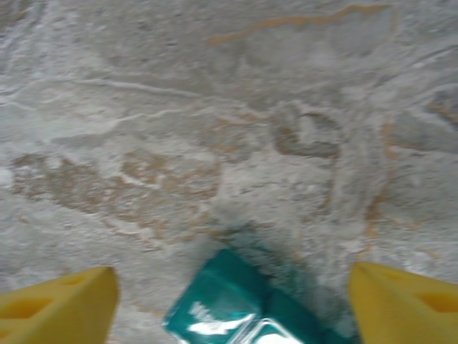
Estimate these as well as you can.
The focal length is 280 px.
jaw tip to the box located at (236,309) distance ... 2 cm
